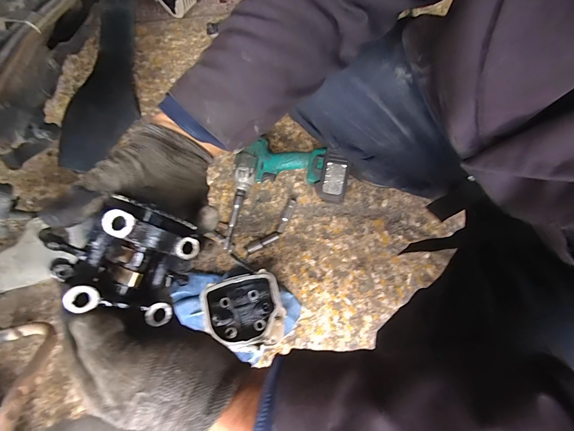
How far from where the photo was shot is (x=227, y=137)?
288mm

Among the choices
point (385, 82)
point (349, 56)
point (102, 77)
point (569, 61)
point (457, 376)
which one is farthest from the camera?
point (102, 77)

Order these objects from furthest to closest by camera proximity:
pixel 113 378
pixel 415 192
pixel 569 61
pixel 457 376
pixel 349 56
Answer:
pixel 415 192
pixel 349 56
pixel 457 376
pixel 113 378
pixel 569 61

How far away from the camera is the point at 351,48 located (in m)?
0.308

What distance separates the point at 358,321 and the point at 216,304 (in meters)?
0.276

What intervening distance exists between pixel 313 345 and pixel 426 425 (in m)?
0.434

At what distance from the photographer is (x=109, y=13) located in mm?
824

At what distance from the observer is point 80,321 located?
19.5 centimetres

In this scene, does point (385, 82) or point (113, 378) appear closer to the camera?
point (113, 378)

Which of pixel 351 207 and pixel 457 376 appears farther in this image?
pixel 351 207

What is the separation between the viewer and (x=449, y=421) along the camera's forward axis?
0.171 m

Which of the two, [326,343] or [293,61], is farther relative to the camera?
[326,343]

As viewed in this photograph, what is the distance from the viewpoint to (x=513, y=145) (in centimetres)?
19.3

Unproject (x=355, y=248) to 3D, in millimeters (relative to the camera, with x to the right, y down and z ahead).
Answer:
(144, 69, 648)

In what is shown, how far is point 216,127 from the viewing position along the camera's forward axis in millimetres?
279

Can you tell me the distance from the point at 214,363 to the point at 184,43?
0.898 m

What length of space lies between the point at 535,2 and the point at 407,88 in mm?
228

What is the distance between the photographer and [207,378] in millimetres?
194

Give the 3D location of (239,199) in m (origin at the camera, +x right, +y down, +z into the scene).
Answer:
(-0.104, -0.035, 0.678)

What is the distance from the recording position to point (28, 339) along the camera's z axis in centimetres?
61.1

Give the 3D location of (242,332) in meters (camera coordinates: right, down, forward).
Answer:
(-0.080, 0.210, 0.554)

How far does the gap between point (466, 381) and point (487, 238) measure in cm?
21.3

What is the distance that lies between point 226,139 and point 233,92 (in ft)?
0.137
